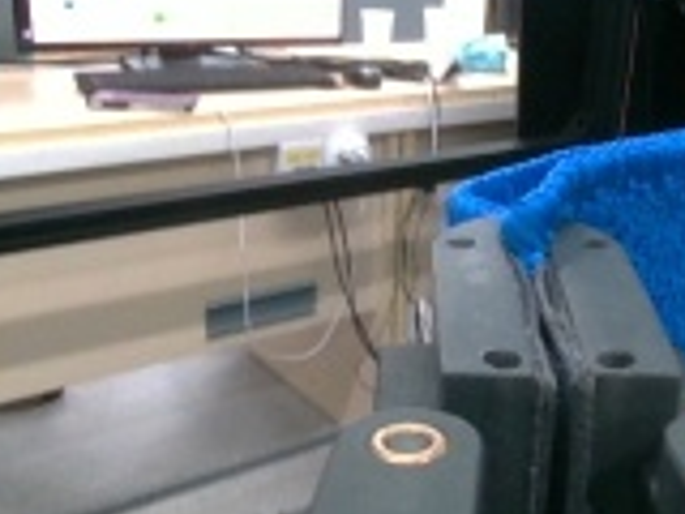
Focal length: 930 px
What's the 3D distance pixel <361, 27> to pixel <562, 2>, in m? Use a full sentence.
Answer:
Measured point to point, pixel <361, 27> and pixel <562, 2> are 0.775 m apart.
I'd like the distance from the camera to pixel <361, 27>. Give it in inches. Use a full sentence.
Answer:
Measured from the camera, pixel <361, 27> is 82.8 in away.
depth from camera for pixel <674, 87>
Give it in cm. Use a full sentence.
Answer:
Looking through the camera, pixel <674, 87> is about 147.3 cm away.
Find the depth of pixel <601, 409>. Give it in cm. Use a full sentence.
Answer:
From the lens, pixel <601, 409> is about 7.7 cm away.
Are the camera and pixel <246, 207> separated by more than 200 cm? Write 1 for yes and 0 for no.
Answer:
0
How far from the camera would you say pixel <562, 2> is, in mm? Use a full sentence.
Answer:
From where the picture was taken, pixel <562, 2> is about 1396 mm away.
